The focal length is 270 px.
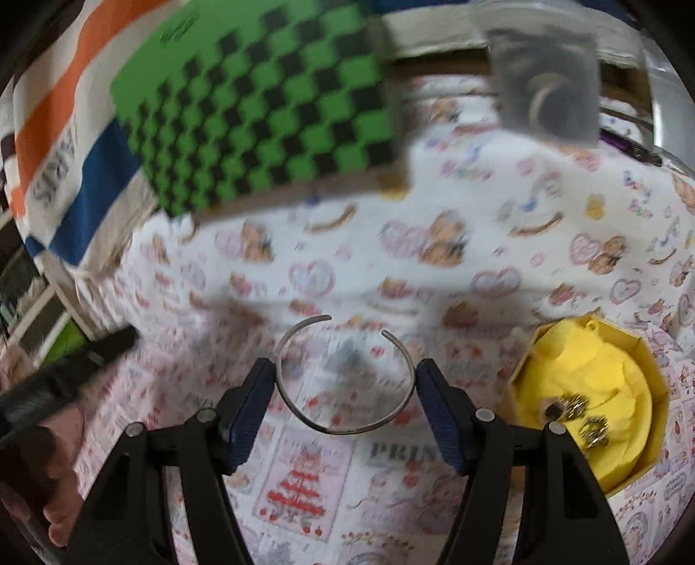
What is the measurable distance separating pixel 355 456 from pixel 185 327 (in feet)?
0.893

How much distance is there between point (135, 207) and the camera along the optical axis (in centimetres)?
20.8

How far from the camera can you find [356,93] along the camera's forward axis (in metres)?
0.088

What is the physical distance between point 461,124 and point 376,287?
0.442 ft

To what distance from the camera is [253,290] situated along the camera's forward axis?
0.723ft

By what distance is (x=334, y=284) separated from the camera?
19.3cm

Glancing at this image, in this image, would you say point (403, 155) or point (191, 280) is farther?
point (191, 280)

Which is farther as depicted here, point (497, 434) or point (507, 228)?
point (507, 228)

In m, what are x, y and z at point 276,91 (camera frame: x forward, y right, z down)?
(0.092, -0.031, -0.091)

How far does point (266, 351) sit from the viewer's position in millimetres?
230

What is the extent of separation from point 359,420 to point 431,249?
12.0 centimetres

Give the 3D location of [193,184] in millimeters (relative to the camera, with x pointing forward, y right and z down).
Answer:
(139, -96, -69)

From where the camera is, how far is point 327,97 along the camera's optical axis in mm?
92

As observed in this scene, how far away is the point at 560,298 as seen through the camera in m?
0.153

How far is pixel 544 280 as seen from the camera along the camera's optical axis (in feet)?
0.486

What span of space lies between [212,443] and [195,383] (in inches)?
7.44

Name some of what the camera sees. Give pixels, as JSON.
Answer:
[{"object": "thin silver open bangle", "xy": [342, 378]}, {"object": "yellow-lined jewelry box", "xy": [582, 399]}]

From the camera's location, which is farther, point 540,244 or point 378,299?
point 378,299
